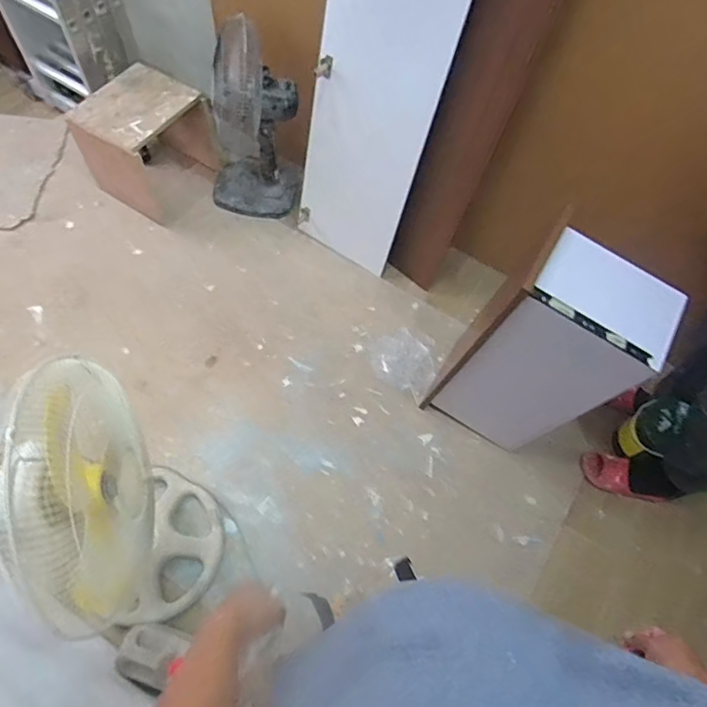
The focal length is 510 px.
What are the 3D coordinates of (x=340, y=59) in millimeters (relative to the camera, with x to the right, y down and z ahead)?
(-37, -821, 1474)

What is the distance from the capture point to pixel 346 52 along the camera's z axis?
4.779 ft

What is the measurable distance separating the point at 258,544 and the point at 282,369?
568 millimetres

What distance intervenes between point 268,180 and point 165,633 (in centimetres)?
157.6

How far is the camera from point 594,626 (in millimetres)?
1456

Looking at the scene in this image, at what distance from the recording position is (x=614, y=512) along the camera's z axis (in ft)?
5.243

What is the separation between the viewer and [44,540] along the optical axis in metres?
0.710

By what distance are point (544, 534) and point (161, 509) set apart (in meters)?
1.144

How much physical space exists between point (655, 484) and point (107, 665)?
5.327 feet

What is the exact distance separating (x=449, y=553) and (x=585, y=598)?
425mm

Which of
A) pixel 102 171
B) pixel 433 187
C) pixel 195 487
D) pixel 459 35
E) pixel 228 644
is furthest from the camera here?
pixel 102 171

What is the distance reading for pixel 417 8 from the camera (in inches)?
51.16

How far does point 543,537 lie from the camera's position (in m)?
1.542

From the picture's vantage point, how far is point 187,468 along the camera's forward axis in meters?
1.519

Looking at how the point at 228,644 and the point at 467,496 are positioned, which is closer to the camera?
the point at 228,644

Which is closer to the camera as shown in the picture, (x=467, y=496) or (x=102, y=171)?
(x=467, y=496)

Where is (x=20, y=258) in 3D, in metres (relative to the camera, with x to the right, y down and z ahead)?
(-1.229, -0.348, 1.869)

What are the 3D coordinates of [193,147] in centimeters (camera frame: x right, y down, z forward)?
(-61.8, -79.0, 199.4)

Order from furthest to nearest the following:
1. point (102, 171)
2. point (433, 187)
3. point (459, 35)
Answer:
1. point (102, 171)
2. point (433, 187)
3. point (459, 35)

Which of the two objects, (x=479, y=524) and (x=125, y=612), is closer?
(x=125, y=612)

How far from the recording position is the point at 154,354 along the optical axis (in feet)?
5.628

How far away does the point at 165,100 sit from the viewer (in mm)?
1813

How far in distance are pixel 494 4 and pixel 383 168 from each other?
54.0cm
